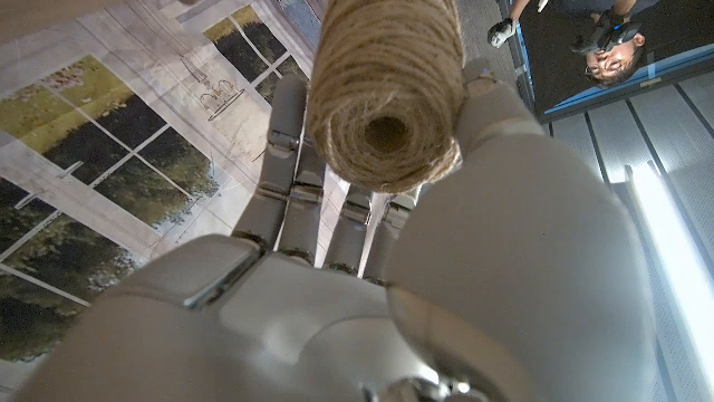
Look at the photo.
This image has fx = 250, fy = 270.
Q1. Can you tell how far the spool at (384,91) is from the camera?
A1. about 8.0cm

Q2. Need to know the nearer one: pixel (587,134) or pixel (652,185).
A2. pixel (652,185)

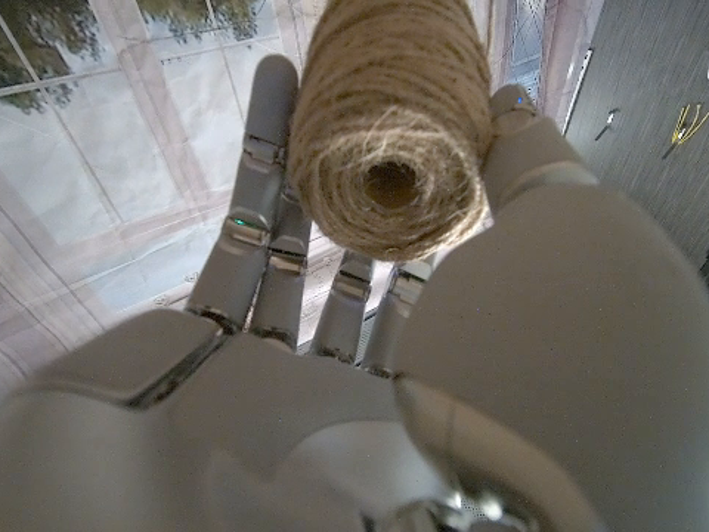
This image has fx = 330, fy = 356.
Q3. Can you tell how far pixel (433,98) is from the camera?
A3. about 8.3cm

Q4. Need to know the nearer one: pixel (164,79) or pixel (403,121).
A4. pixel (403,121)

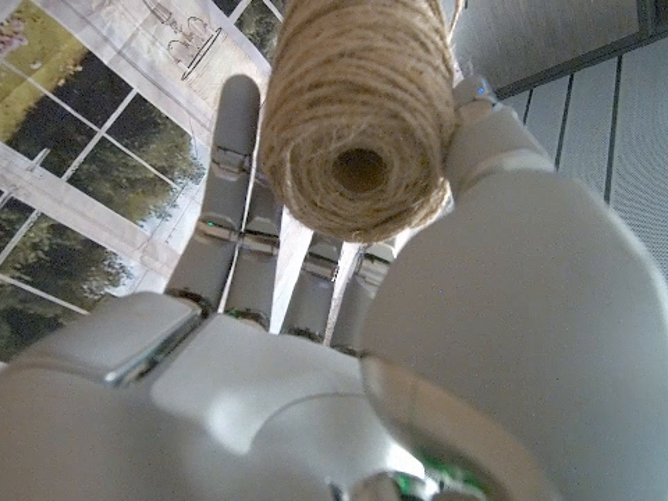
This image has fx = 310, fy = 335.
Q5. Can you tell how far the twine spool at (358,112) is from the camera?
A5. about 8.3cm

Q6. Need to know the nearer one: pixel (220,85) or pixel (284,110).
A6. pixel (284,110)

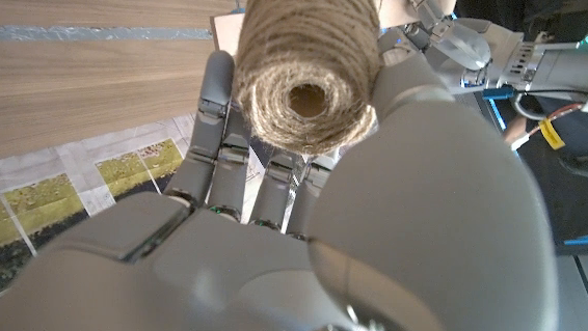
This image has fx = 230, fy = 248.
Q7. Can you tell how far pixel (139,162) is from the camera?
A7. about 46.2cm

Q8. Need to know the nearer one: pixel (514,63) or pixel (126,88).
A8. pixel (514,63)

